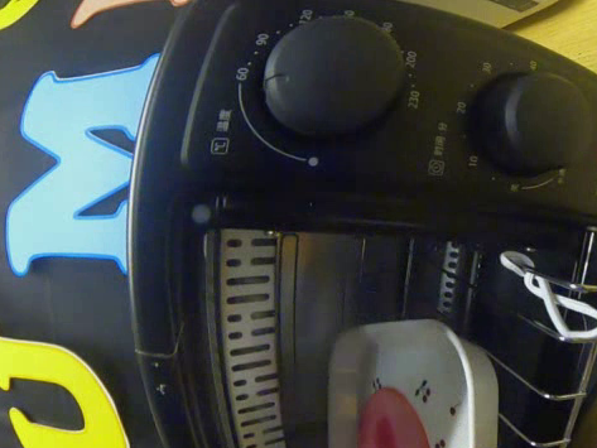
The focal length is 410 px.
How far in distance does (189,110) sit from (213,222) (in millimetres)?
36

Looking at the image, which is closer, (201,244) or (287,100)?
(287,100)

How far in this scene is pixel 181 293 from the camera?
0.405 feet

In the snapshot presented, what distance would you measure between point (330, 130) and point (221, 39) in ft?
0.155

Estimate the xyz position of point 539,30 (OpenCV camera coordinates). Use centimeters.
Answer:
(13.0, -15.1, 20.8)

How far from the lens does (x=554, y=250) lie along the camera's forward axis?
12.7 cm

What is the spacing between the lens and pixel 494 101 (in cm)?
10.7

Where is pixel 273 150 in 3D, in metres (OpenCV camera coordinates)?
(-0.008, -0.022, 0.109)

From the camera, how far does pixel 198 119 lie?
0.354 feet

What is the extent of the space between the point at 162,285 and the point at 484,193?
0.333 feet

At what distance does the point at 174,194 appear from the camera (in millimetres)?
113

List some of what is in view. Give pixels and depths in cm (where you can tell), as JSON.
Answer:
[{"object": "slotted metal side wall", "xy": [250, 371]}, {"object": "white cord", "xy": [566, 306]}, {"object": "black toaster oven", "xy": [376, 131], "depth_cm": 11.0}, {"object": "wire rack", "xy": [553, 384]}]

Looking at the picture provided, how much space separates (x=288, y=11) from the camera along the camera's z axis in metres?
0.106

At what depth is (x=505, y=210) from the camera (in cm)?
11.9

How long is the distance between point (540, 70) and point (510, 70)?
0.041ft

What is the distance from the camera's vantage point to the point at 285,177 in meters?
0.111
